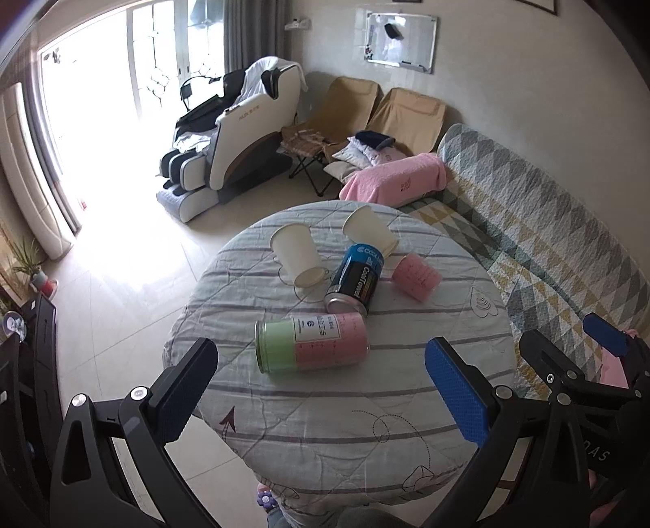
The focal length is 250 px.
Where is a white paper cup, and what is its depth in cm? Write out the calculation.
Position in the image: (295, 256)
Opposite edges: (285, 226), (308, 287)
Apparent size = √((308 - 285)² + (287 - 226)²) = 65 px
Real size ≈ 10.5 cm
Depth = focal length · real size / apparent size = 250 · 10.5 / 65 = 40.4 cm
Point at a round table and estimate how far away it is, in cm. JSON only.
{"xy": [345, 406], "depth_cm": 27.7}
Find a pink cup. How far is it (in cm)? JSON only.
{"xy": [417, 277], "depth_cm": 36.2}
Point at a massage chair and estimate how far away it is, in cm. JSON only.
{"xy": [232, 138], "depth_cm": 144.2}
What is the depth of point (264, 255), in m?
0.445
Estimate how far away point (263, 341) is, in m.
0.273
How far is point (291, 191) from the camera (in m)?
1.931
